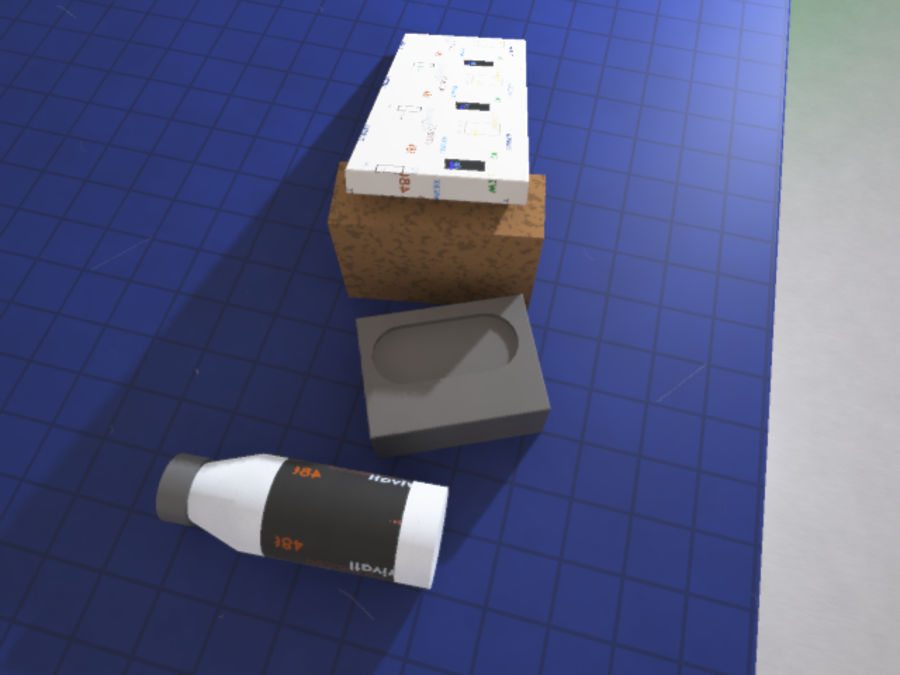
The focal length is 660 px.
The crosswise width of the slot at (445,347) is 3.0 centimetres.
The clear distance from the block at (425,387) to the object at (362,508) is 1.3 centimetres.
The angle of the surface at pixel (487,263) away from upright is 0 degrees.
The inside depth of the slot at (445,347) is 0.3 centimetres.
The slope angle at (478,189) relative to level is 66 degrees.
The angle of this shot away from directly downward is 26 degrees.
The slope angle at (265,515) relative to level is 20 degrees.
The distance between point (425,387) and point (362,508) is 6.2 centimetres.
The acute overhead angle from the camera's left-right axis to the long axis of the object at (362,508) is 10 degrees.
